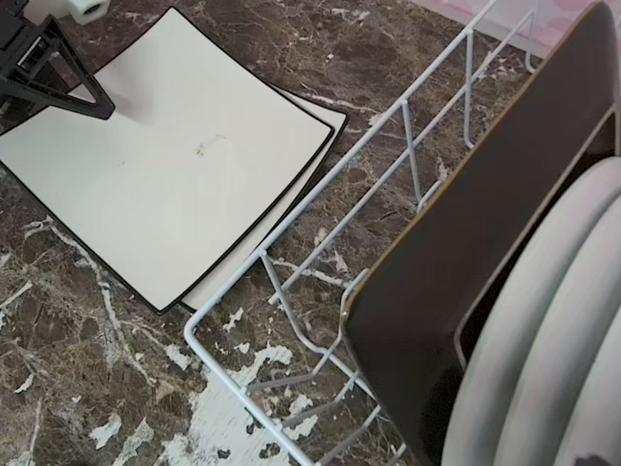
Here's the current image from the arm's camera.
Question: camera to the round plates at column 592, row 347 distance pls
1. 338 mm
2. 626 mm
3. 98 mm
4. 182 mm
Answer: 4

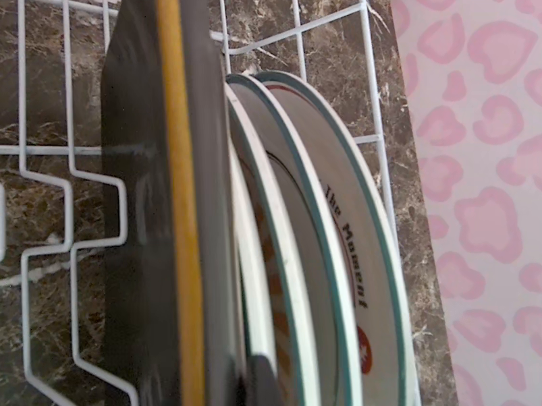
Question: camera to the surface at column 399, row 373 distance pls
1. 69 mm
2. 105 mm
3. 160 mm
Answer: 3

